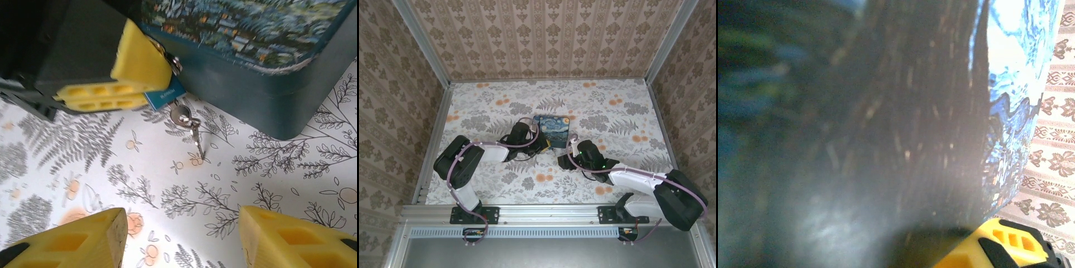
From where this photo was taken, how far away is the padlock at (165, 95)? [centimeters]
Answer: 13.7cm.
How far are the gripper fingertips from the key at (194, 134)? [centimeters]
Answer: 7.6cm.
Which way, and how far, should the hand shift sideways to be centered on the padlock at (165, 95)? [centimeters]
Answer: Left by 1.0cm.
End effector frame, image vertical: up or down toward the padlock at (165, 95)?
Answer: Up.
